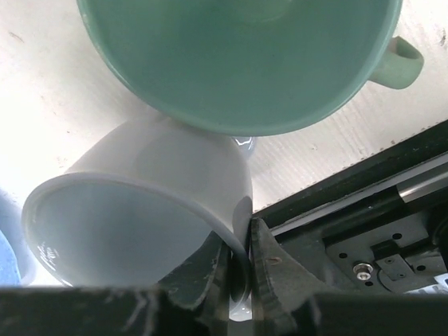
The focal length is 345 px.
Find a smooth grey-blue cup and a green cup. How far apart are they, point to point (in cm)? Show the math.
Smooth grey-blue cup: at (138, 205), depth: about 16.0 cm
Green cup: at (240, 60), depth: about 14.2 cm
Difference in the image plane: about 7.8 cm
Depth difference = 16.0 - 14.2 = 1.8 cm
Straight-line distance = sqrt(difference in the image plane^2 + depth difference^2) = sqrt(7.8^2 + 1.8^2) = 8.0 cm
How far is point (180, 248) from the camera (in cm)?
16.2
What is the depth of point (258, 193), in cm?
22.5
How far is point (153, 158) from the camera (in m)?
0.112
